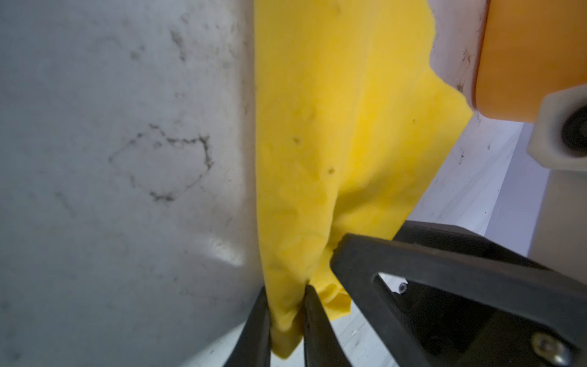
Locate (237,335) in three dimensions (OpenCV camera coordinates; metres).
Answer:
(-0.023, 0.065, 0.093)

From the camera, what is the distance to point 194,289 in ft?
0.248

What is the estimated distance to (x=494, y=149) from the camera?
28.8cm

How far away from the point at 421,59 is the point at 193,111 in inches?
3.43

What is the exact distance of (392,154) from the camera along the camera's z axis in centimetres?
9.6

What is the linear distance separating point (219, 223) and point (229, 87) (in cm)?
4.3

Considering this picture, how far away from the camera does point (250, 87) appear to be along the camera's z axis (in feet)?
0.223

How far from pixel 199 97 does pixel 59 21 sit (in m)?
0.029

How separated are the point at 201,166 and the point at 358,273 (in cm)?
6.6

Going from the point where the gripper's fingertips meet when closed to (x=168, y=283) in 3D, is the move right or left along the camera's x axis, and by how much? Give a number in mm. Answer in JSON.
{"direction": "left", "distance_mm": 39}

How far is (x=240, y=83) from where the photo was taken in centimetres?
6.6

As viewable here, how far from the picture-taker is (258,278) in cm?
9.2

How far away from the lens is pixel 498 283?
0.065 metres

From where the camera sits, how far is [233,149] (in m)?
0.070

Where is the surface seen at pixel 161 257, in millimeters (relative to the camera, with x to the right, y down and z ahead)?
(-40, 23, 66)

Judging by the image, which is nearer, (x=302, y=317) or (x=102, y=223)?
(x=102, y=223)

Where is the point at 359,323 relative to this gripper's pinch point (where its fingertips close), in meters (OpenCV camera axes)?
(0.058, 0.056, 0.072)

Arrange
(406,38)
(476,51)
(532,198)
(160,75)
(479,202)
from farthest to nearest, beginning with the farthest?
(532,198), (479,202), (476,51), (406,38), (160,75)

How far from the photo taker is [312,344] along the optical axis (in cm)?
6.3

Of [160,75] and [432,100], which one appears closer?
[160,75]

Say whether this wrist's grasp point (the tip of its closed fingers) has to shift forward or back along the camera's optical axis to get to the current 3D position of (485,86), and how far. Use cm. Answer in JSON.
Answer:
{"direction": "forward", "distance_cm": 7.9}

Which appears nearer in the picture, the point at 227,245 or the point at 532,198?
the point at 227,245

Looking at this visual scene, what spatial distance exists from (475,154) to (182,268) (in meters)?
0.310

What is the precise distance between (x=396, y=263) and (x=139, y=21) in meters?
0.100

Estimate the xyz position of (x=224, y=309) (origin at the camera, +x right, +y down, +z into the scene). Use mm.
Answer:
(-26, 50, 85)

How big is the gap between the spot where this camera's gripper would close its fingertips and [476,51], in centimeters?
22.9

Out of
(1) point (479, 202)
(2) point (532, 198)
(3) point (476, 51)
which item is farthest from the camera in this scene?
(2) point (532, 198)
